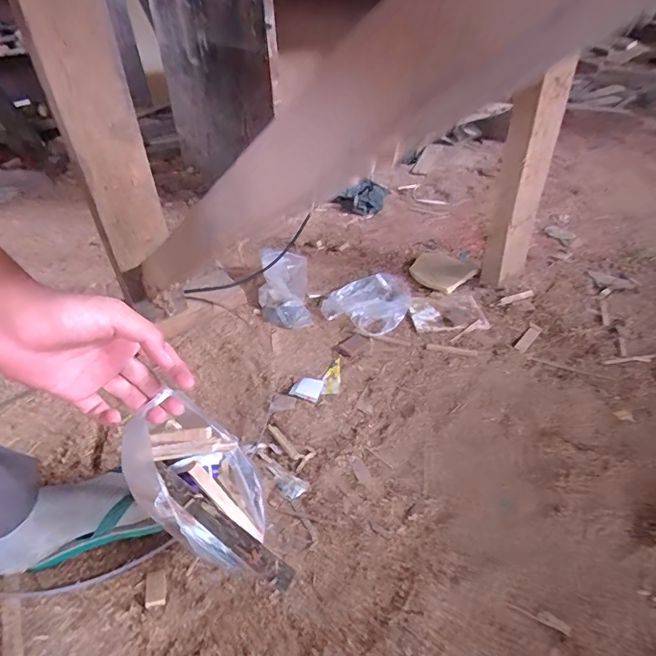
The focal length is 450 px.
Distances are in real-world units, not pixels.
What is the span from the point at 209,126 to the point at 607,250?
153.6 centimetres

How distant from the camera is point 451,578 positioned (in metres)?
0.61

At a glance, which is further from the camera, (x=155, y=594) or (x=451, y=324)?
(x=451, y=324)

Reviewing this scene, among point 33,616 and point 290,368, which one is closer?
point 33,616

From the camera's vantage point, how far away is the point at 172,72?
6.596ft

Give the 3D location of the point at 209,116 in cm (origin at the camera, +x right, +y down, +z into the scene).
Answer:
(-47.2, -83.7, 178.9)

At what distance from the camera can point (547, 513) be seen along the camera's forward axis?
0.69 metres

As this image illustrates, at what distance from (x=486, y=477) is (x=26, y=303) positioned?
27.01 inches

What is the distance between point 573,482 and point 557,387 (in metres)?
0.25

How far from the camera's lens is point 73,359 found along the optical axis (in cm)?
36.8

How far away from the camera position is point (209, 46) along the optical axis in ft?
5.36

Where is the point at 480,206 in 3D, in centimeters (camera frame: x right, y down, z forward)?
(59.0, -46.8, 174.5)

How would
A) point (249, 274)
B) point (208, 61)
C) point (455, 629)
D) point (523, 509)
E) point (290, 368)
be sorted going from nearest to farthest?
point (455, 629)
point (523, 509)
point (290, 368)
point (249, 274)
point (208, 61)

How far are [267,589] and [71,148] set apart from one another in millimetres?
734

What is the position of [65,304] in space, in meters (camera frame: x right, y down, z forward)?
(-0.192, -0.018, 0.330)

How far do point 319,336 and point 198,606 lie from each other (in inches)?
23.19

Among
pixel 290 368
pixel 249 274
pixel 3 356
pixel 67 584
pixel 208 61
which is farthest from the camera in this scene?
pixel 208 61

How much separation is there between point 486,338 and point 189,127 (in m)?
1.66

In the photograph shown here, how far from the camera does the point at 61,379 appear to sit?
369 millimetres

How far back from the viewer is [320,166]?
13.30 inches

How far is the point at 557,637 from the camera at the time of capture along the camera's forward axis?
55.4 cm

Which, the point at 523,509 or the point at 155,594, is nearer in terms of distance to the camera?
the point at 155,594

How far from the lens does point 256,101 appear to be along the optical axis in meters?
1.48
